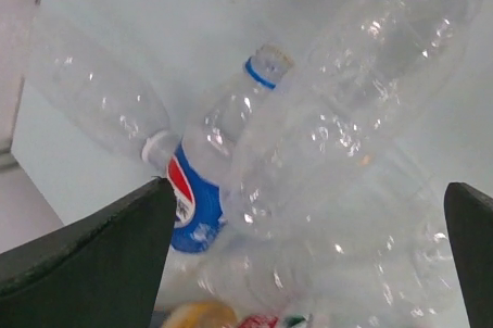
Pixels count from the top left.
tool tip to the bottle located at [95, 89], distance please
Give it in centimeters.
around 33.3 cm
